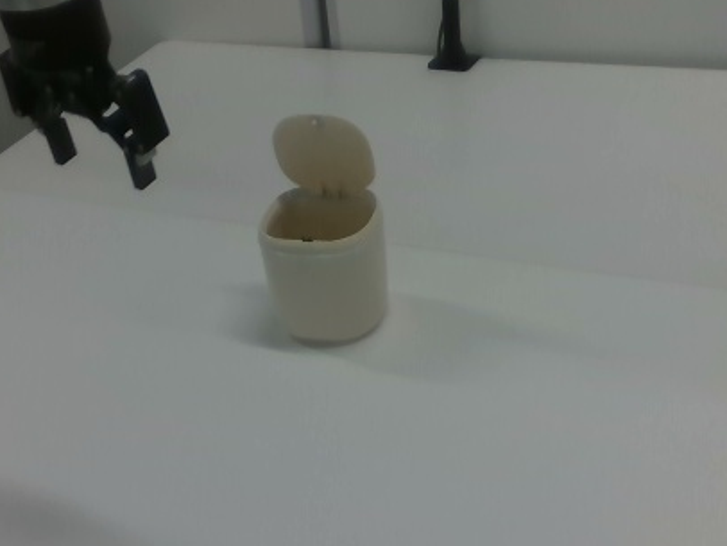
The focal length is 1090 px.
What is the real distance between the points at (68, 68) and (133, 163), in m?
0.09
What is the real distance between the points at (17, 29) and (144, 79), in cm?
9.8
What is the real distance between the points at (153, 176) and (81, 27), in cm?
13.6
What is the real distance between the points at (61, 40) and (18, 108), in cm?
13.0
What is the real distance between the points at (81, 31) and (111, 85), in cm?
4.7
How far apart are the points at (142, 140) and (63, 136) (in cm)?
12.1
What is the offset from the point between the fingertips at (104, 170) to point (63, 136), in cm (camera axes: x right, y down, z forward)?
-3.7, -3.0, 1.0
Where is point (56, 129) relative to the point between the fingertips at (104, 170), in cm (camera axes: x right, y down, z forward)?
-4.1, -3.5, 0.1
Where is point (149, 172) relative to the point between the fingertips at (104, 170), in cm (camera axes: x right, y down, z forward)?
4.2, 0.5, -3.6
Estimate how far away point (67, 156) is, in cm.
93.2
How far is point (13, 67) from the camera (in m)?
0.87
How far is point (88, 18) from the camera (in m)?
0.80
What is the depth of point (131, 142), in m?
0.85
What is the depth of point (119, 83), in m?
0.81
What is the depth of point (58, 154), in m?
0.92
